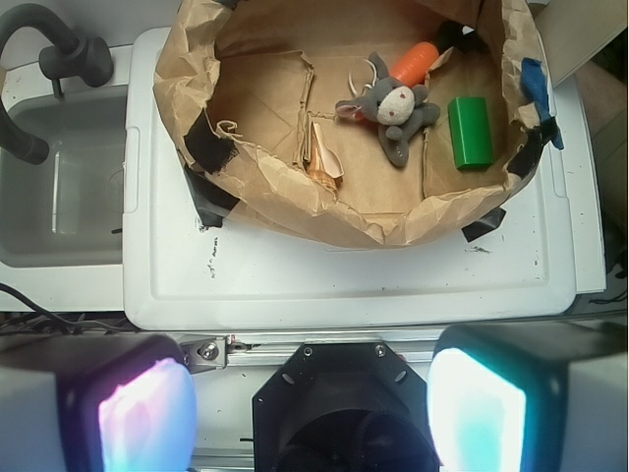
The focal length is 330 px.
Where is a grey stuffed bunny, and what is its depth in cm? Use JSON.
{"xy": [389, 103], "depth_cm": 24.3}
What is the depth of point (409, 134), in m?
0.262
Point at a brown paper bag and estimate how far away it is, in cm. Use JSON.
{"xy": [246, 74], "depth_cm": 29.6}
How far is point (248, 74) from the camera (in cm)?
29.5
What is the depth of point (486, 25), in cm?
22.9
